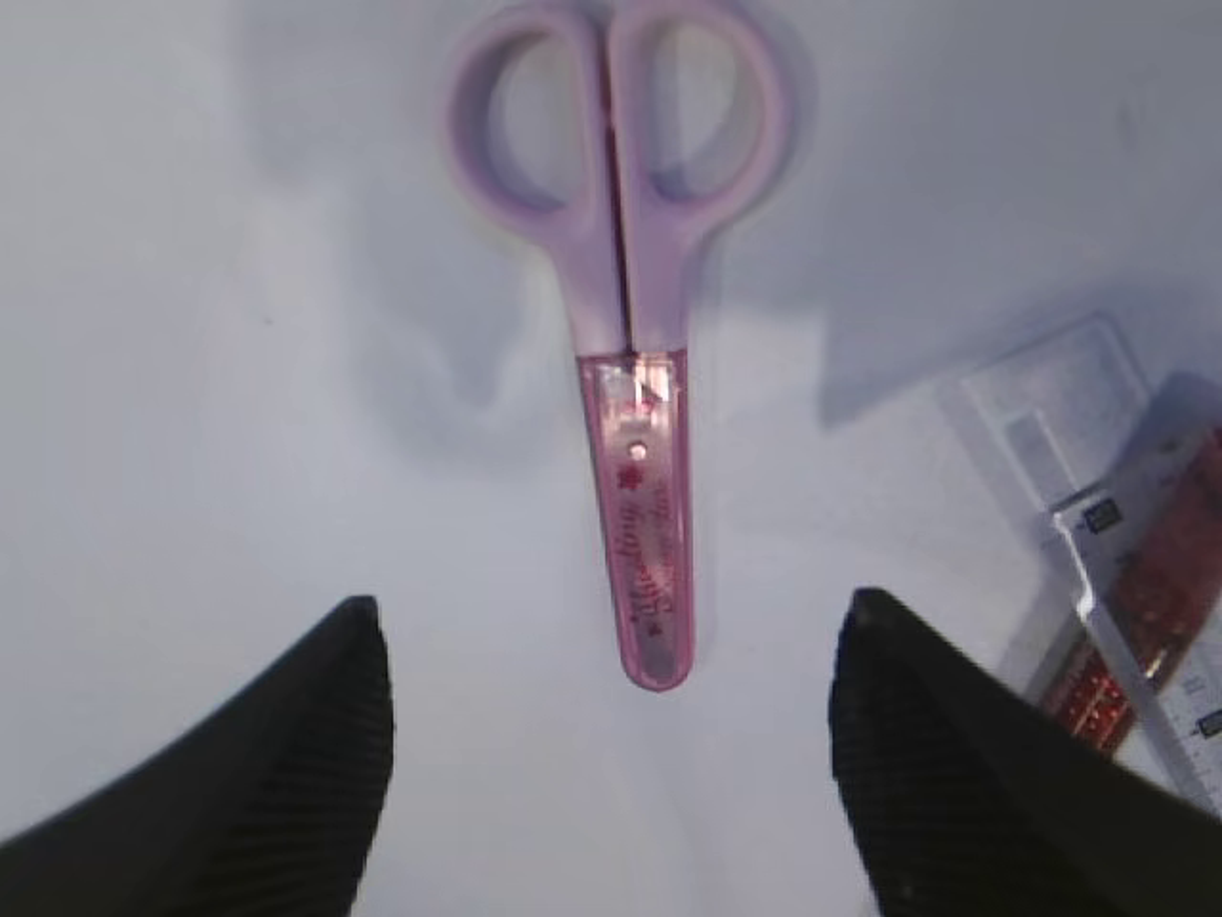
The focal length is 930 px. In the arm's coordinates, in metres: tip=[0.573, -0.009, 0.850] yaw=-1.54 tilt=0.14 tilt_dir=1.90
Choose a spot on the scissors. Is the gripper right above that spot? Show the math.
Scissors: pixel (625, 308)
Going straight down, the gripper lands at: (637, 448)
Offset right in the image ≈ -0.002 m
Offset up in the image ≈ 0.024 m
Image right, in the arm's axes = (cos(yaw), sin(yaw)) = (cos(-1.54), sin(-1.54)) = (0.031, -1.000)
Image up, in the arm's axes = (-sin(yaw), cos(yaw)) = (1.000, 0.031)
Move = offset right · image right + offset up · image up = -0.002 · (0.031, -1.000) + 0.024 · (1.000, 0.031) = (0.024, 0.003) m
Goal = tip + move = (0.573, -0.009) + (0.024, 0.003) = (0.597, -0.006) m
Distance to move = √(0.024² + 0.003²) = 0.024 m
Lined up (within 0.02 m)? 0.024 ≥ 0.02, so no
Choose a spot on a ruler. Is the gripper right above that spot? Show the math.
Ruler: pixel (1108, 526)
Going straight down, the gripper lands at: (637, 448)
Offset right in the image ≈ 0.075 m
Offset up in the image ≈ -0.004 m
Image right, in the arm's axes = (cos(yaw), sin(yaw)) = (cos(-1.54), sin(-1.54)) = (0.031, -1.000)
Image up, in the arm's axes = (-sin(yaw), cos(yaw)) = (1.000, 0.031)
Move = offset right · image right + offset up · image up = 0.075 · (0.031, -1.000) + (-0.004) · (1.000, 0.031) = (-0.002, -0.075) m
Goal = tip + move = (0.573, -0.009) + (-0.002, -0.075) = (0.571, -0.084) m
Distance to move = √((-0.002)² + (-0.075)²) = 0.075 m
Lined up (within 0.02 m)? 0.075 ≥ 0.02, so no
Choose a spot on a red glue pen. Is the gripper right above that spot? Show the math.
Red glue pen: pixel (1096, 702)
Going straight down, the gripper lands at: (637, 448)
Offset right in the image ≈ 0.083 m
Offset up in the image ≈ -0.042 m
Image right, in the arm's axes = (cos(yaw), sin(yaw)) = (cos(-1.54), sin(-1.54)) = (0.031, -1.000)
Image up, in the arm's axes = (-sin(yaw), cos(yaw)) = (1.000, 0.031)
Move = offset right · image right + offset up · image up = 0.083 · (0.031, -1.000) + (-0.042) · (1.000, 0.031) = (-0.039, -0.084) m
Goal = tip + move = (0.573, -0.009) + (-0.039, -0.084) = (0.534, -0.093) m
Distance to move = √((-0.039)² + (-0.084)²) = 0.093 m
Lined up (within 0.02 m)? 0.093 ≥ 0.02, so no
